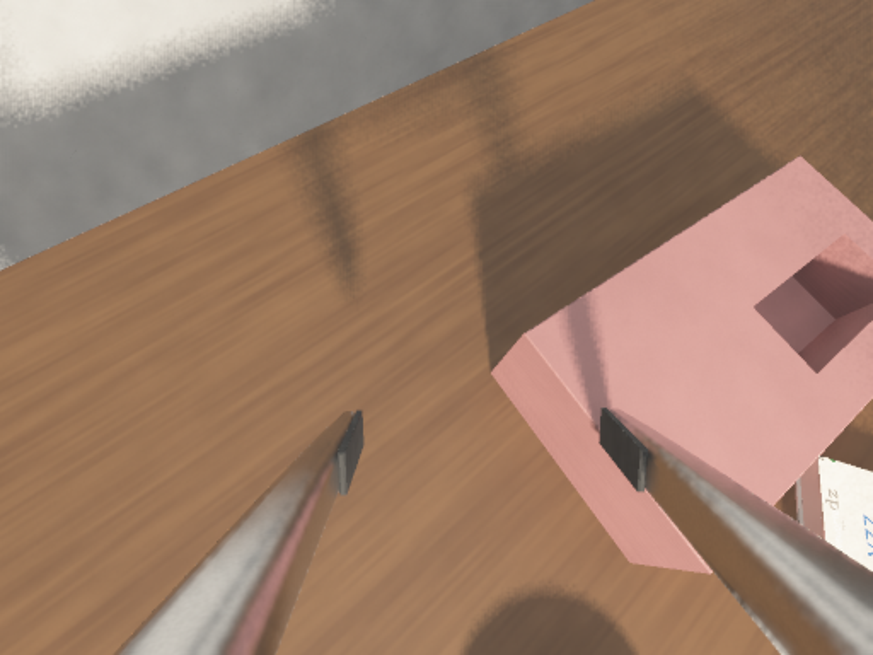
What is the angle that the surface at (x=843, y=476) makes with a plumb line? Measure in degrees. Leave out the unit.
90
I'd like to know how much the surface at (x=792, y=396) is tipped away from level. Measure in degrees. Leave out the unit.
0
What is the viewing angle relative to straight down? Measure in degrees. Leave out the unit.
25
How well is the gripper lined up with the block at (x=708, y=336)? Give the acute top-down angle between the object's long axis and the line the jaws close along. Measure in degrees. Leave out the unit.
34
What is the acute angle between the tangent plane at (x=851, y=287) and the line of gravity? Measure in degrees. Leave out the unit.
0
